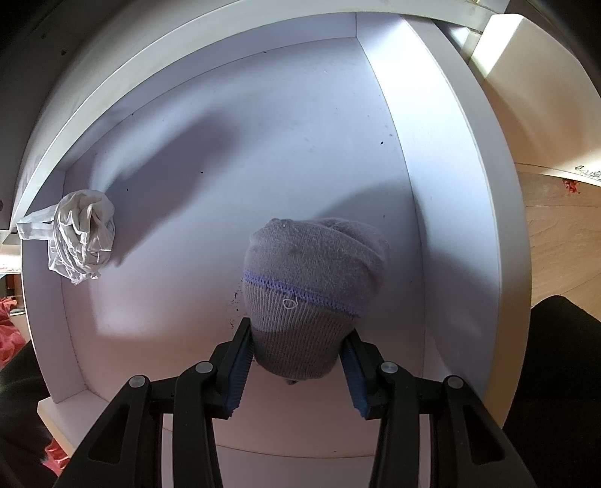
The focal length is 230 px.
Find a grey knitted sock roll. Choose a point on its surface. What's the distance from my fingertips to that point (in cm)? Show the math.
Where the fingertips would meet: at (299, 323), depth ≈ 12.9 cm
Grey knitted sock roll: at (311, 275), depth ≈ 8.6 cm
Ahead = object depth - fingertip depth = 8.6 - 12.9 = -4.3 cm
Right of the fingertips ≈ 0.4 cm
Down from the fingertips ≈ -3.1 cm
Straight-line distance = √(ahead² + right² + down²) = √((-4.3)² + 0.4² + (-3.1)²) = 5.3 cm
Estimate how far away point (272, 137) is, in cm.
14.6
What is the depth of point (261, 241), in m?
0.092
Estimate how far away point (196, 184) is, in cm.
15.8
